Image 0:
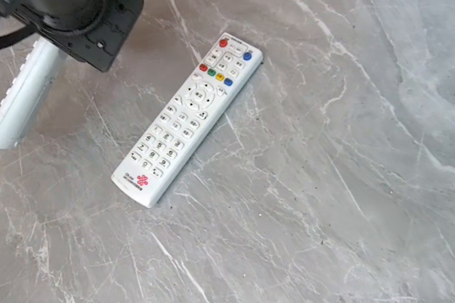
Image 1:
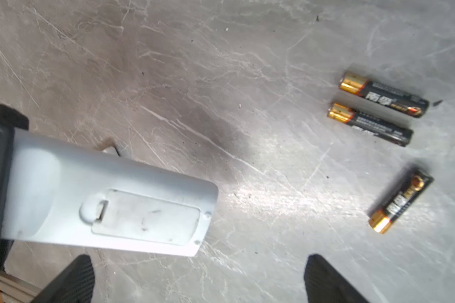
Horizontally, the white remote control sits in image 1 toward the left.
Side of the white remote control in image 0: left.
